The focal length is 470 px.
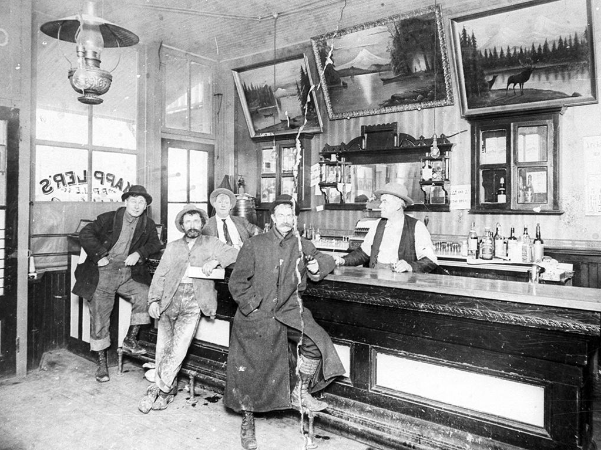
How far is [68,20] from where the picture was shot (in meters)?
3.05

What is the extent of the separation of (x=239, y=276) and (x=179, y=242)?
36.5 inches

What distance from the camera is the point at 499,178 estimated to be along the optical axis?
4.82 m

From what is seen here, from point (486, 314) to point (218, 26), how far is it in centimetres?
489

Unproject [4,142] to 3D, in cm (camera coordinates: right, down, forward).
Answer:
(-245, -69, 394)

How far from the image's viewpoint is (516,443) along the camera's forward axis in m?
2.23

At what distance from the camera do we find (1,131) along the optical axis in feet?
12.9

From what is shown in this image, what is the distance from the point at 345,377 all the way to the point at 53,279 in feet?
10.9

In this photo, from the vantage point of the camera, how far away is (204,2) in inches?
198

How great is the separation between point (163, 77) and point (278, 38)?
155 centimetres

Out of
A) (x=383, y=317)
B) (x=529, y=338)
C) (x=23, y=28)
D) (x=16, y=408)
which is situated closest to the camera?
(x=529, y=338)

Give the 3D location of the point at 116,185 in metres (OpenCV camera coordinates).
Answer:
(-2.07, -0.44, 5.34)

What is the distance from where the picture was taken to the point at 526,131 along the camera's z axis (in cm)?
462

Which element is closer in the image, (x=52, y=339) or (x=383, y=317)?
(x=383, y=317)

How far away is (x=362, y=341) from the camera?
277cm

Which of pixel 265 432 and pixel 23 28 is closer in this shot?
pixel 265 432

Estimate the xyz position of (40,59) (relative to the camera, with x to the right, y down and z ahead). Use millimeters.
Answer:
(-2592, -1655, 4743)

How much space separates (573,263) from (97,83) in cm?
434

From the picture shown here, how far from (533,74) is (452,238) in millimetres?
1829

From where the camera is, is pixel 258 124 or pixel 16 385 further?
pixel 258 124

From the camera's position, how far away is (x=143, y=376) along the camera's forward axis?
13.3 ft

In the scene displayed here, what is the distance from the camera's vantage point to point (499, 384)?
7.53ft

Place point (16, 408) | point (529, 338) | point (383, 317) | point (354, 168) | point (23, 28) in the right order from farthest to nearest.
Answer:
point (354, 168) → point (23, 28) → point (16, 408) → point (383, 317) → point (529, 338)
